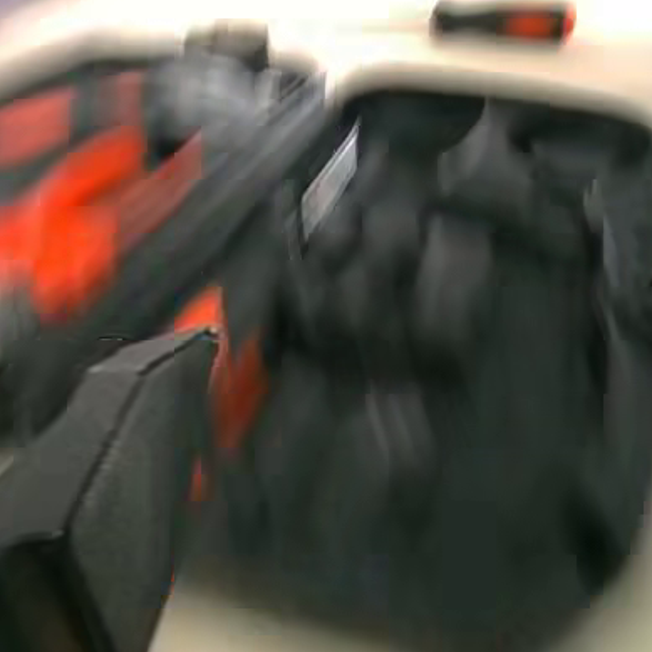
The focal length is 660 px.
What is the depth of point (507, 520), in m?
0.153
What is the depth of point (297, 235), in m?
0.216
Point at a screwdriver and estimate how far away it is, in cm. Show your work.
Location: (535, 20)
Edge pixels: (431, 20), (573, 22)
Span in pixels = sqrt((573 - 431)^2 + (22 - 20)^2) = 142 px
Physical span ≈ 9.2 cm
Distance from the camera = focal length * physical span / span in pixels = 660 * 9.2 / 142 = 42.8 cm
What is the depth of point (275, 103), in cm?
29.2
